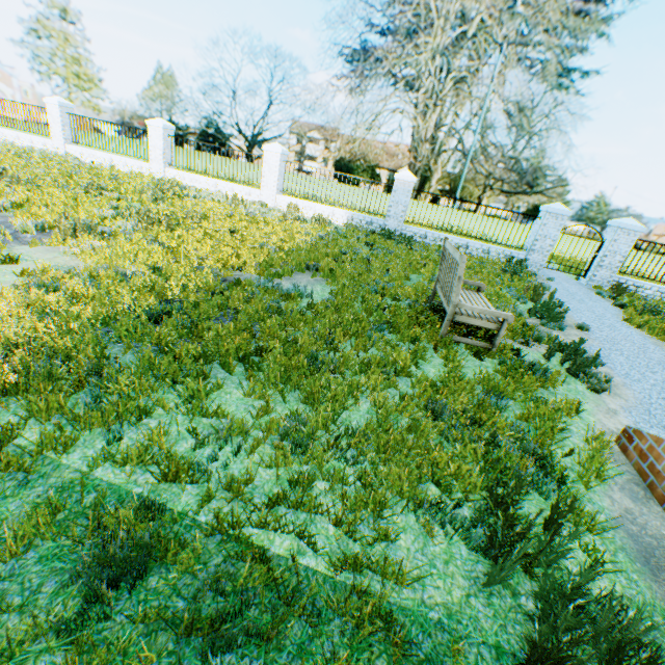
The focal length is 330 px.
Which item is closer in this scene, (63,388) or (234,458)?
(234,458)

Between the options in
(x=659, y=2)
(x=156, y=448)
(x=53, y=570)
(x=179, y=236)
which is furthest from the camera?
(x=659, y=2)

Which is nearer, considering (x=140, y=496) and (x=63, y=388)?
(x=140, y=496)

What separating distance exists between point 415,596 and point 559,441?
2.49 metres

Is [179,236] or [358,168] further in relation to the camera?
[358,168]

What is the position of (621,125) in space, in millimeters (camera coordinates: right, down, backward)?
(43760, -31347, -50281)

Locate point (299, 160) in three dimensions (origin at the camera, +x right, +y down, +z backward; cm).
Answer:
(-588, -3090, -5975)

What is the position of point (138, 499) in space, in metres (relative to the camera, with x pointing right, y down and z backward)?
(-1.27, 1.10, -2.19)

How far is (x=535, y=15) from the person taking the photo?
4675 cm

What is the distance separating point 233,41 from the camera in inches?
1935

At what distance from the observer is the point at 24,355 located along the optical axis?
2926 mm

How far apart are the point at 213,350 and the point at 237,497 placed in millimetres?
1849

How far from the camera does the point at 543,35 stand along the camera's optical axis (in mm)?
47875

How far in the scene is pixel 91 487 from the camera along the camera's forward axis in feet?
7.20

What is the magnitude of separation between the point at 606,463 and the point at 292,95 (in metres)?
65.4

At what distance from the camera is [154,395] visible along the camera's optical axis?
10.0ft

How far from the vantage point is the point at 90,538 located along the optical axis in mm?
1902

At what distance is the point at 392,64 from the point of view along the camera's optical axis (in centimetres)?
5275

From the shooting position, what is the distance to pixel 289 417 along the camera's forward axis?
3.07m

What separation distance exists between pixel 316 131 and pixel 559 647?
67.0 metres

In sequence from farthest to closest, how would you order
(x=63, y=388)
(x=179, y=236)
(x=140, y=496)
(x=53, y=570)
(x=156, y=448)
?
(x=179, y=236) → (x=63, y=388) → (x=156, y=448) → (x=140, y=496) → (x=53, y=570)

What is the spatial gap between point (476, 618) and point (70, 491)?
8.60ft

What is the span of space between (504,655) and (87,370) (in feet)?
12.5
